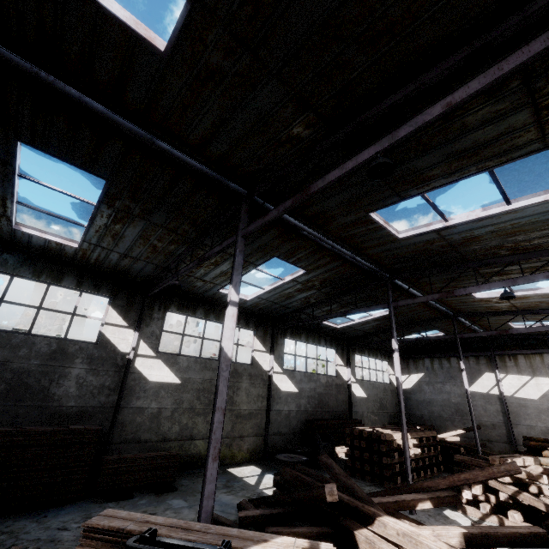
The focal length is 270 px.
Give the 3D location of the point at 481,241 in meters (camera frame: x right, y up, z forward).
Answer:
(6.63, 1.06, 8.79)

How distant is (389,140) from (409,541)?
6740mm

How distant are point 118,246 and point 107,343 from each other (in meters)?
4.29

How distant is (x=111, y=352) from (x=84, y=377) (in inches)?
47.7

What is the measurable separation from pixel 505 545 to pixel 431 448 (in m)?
10.8

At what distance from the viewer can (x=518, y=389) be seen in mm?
19750

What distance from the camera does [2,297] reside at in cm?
988

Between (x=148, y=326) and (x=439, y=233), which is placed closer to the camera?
(x=439, y=233)

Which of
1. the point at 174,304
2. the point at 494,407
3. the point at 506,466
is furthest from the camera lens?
the point at 494,407

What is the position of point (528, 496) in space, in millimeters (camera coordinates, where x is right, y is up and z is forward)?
(7854, -6847, 8477)

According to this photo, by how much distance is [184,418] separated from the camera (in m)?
12.8

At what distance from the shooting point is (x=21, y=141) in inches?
253

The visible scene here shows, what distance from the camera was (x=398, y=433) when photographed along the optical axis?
43.3ft

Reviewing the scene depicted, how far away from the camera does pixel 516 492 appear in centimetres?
878

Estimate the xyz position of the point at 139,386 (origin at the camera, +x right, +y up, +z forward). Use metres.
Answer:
(-5.88, -4.87, 11.95)

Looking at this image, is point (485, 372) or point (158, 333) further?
point (485, 372)

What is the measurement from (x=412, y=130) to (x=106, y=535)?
6.36 m

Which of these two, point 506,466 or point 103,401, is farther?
point 103,401

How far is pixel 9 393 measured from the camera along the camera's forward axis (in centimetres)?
934

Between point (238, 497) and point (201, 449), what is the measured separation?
395 cm

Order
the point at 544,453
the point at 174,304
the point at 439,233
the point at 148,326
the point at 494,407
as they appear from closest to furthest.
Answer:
1. the point at 439,233
2. the point at 148,326
3. the point at 174,304
4. the point at 544,453
5. the point at 494,407

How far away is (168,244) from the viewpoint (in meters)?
10.3

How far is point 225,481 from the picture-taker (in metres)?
11.2
